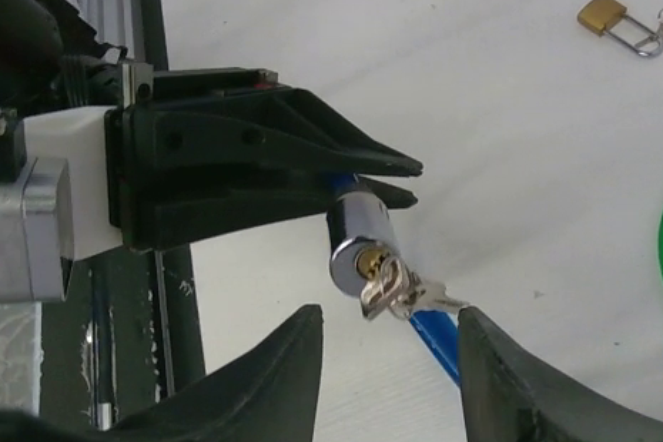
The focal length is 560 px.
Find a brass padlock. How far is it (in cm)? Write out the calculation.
Pixel: (605, 12)
Edge pixels: (586, 5), (660, 51)
Span in the image = sqrt((660 - 586)^2 + (51 - 5)^2) = 87 px
Real span ≈ 7.1 cm
Depth = focal length * real span / span in the image = 560 * 7.1 / 87 = 45.7 cm
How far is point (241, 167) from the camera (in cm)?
25.3
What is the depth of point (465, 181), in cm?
44.5
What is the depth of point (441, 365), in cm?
39.4
